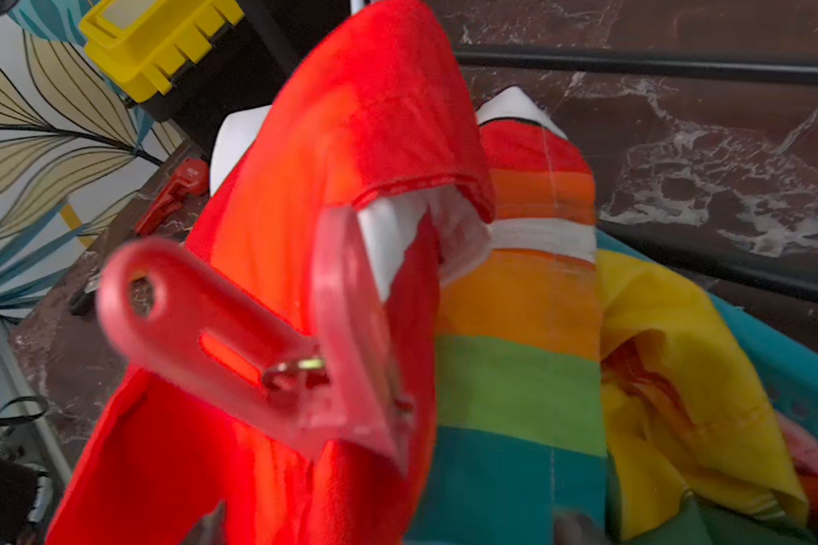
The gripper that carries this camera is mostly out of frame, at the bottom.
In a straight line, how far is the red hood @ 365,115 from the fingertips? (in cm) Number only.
7.5
